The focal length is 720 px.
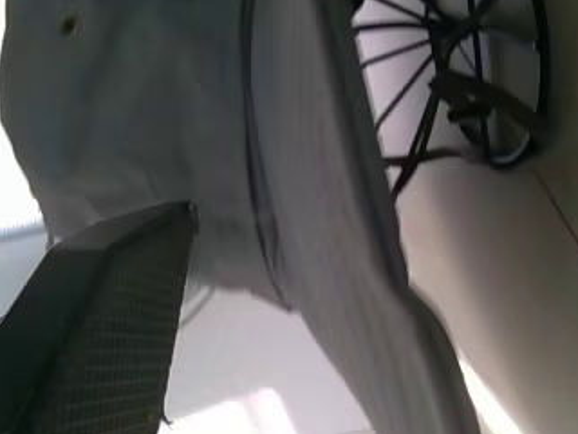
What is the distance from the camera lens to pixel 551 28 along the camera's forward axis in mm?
233

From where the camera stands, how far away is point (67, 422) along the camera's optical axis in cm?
6.7

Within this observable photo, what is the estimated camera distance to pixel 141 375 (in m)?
0.084

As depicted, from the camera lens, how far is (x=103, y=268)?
7.5 cm

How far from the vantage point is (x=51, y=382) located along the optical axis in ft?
0.210

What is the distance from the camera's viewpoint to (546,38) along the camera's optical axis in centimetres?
24.0

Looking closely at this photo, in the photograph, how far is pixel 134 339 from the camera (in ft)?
0.266

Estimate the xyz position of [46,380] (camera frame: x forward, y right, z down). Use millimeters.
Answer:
(64, -20, 14)

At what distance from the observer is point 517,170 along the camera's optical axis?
0.292 m

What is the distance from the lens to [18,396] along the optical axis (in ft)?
0.203
